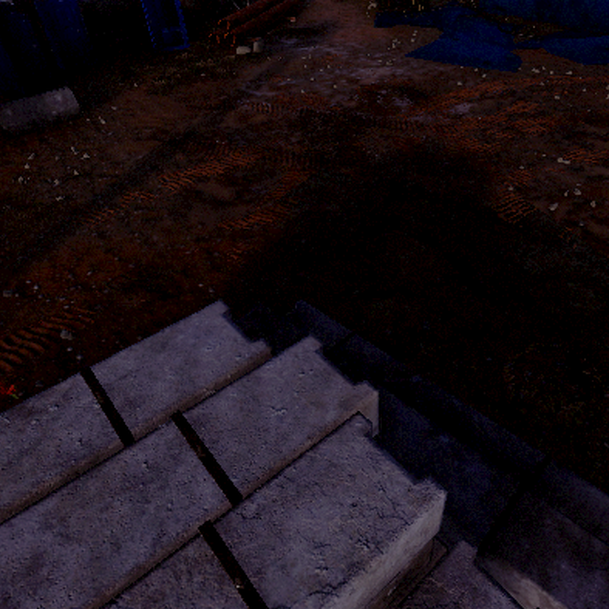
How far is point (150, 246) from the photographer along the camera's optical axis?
9.27 m

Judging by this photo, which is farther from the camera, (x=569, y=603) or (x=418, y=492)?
(x=569, y=603)

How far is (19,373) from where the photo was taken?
23.6 ft

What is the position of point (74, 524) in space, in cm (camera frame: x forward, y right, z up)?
(225, -96, -93)

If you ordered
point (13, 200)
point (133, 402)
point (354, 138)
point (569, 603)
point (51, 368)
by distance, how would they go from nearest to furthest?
point (133, 402)
point (569, 603)
point (51, 368)
point (13, 200)
point (354, 138)

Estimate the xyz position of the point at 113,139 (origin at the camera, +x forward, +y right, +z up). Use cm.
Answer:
(1309, -482, 425)

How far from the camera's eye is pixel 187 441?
2.48m

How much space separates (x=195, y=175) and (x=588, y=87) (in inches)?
459

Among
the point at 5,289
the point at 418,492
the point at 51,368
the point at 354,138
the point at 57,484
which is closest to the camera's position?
the point at 418,492

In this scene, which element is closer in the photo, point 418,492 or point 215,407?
point 418,492

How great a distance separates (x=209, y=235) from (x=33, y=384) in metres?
3.80

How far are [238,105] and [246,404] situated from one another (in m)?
13.4

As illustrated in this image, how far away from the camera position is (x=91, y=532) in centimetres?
221

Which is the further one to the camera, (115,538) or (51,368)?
(51,368)

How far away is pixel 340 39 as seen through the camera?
19.2 m

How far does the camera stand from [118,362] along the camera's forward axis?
294cm

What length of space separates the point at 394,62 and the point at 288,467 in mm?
17208

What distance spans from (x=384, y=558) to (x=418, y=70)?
658 inches

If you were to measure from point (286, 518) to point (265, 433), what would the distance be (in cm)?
44

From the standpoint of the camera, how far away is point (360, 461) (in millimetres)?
2306

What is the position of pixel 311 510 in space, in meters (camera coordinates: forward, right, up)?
(2.16, 0.04, -0.88)

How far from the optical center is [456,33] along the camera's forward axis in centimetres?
1823

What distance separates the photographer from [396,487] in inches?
86.3
